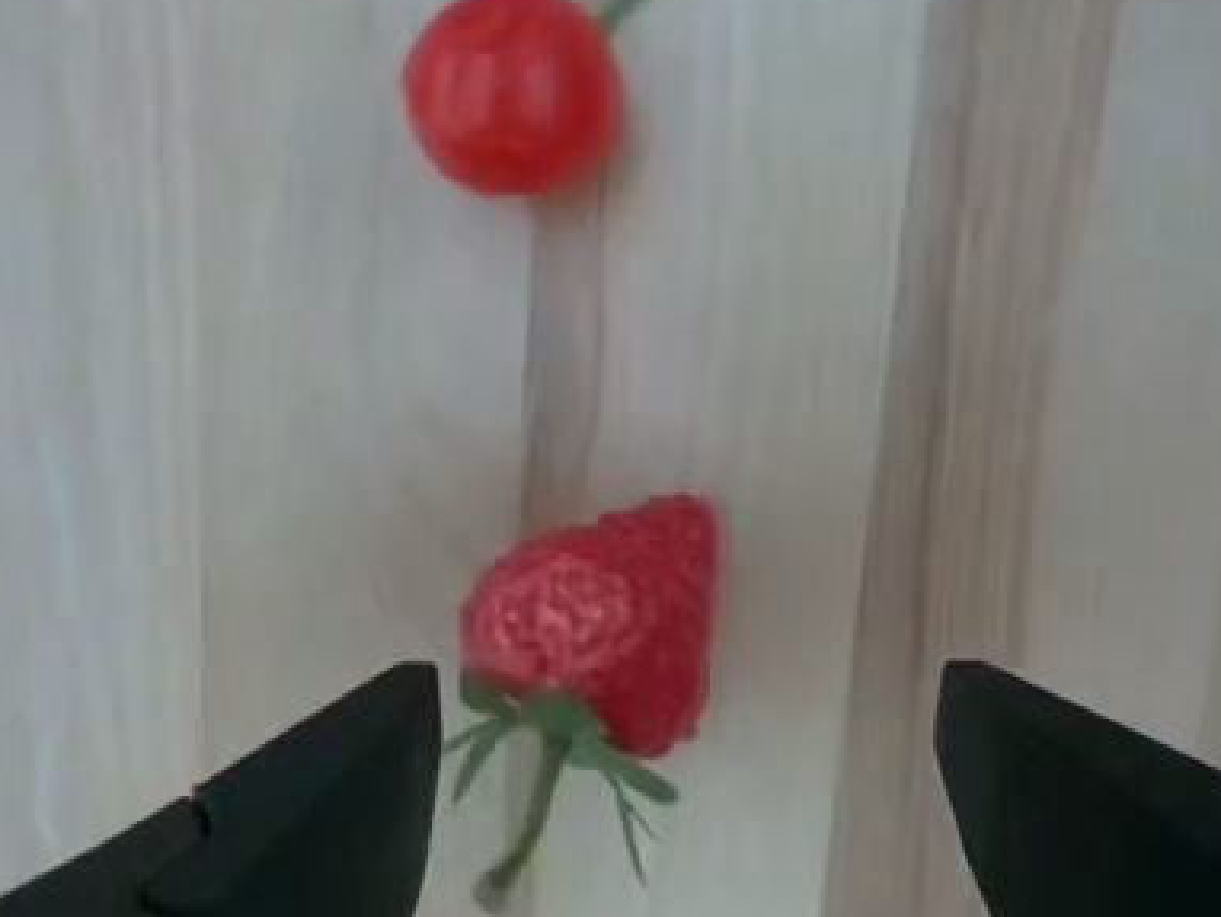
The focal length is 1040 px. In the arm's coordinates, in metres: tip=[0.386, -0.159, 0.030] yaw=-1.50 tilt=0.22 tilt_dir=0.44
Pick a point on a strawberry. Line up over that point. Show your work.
Strawberry: pixel (599, 631)
Going straight down, the gripper lands at: (700, 685)
Offset right in the image ≈ -0.011 m
Offset up in the image ≈ 0.008 m
Image right, in the arm's axes = (cos(yaw), sin(yaw)) = (cos(-1.50), sin(-1.50)) = (0.071, -0.997)
Image up, in the arm's axes = (-sin(yaw), cos(yaw)) = (0.997, 0.071)
Move = offset right × image right + offset up × image up = -0.011 × (0.071, -0.997) + 0.008 × (0.997, 0.071) = (0.007, 0.012) m
New position = tip + move = (0.386, -0.159) + (0.007, 0.012) = (0.393, -0.147) m
Distance to move = √(0.007² + 0.012²) = 0.014 m
Already lined up (within 0.02 m)? 0.014 < 0.02, so yes
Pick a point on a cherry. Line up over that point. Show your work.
Cherry: pixel (513, 87)
Going straight down, the gripper lands at: (700, 685)
Offset right in the image ≈ -0.021 m
Offset up in the image ≈ 0.069 m
Image right, in the arm's axes = (cos(yaw), sin(yaw)) = (cos(-1.50), sin(-1.50)) = (0.071, -0.997)
Image up, in the arm's axes = (-sin(yaw), cos(yaw)) = (0.997, 0.071)
Move = offset right × image right + offset up × image up = -0.021 × (0.071, -0.997) + 0.069 × (0.997, 0.071) = (0.067, 0.026) m
New position = tip + move = (0.386, -0.159) + (0.067, 0.026) = (0.453, -0.133) m
Distance to move = √(0.067² + 0.026²) = 0.072 m
Already lined up (within 0.02 m)? 0.072 ≥ 0.02, so no
